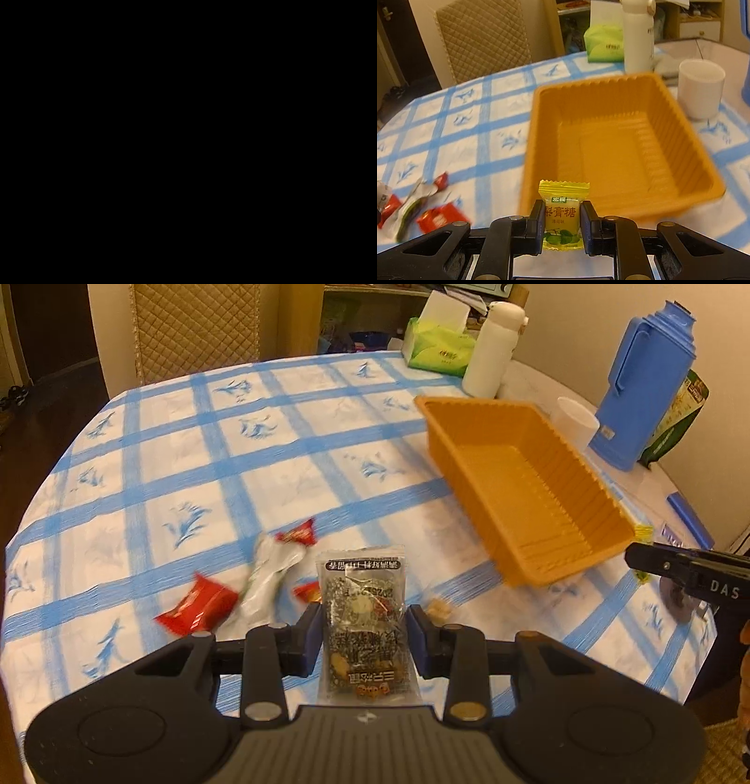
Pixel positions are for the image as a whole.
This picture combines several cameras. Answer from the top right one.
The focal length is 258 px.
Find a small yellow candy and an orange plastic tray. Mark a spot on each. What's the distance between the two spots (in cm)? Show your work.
Small yellow candy: at (563, 215), depth ≈ 13.7 cm
Orange plastic tray: at (618, 148), depth ≈ 38.8 cm
Offset across the image ≈ 9.1 cm
Depth offset = 38.8 - 13.7 = 25.1 cm
Straight-line distance = √(offset across the image² + depth offset²) = √(9.1² + 25.1²) = 26.7 cm
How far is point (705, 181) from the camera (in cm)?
24.7
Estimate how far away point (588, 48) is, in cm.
60.9
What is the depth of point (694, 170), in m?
0.27
